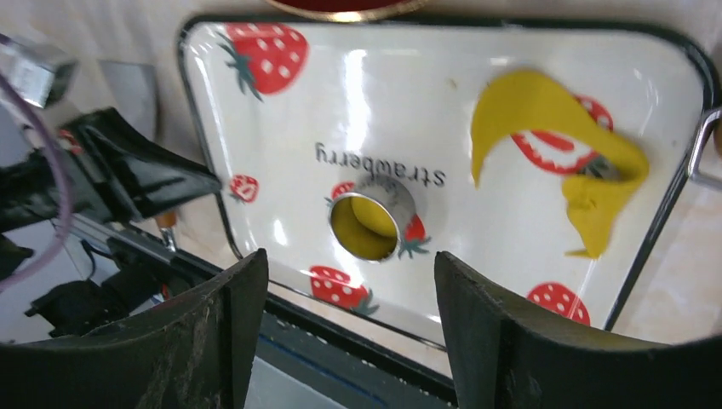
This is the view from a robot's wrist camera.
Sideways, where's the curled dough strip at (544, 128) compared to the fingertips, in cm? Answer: 11.0 cm to the right
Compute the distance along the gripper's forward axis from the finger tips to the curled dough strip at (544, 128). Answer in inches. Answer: 3.5 in
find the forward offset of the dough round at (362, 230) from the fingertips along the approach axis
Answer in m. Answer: 0.105 m
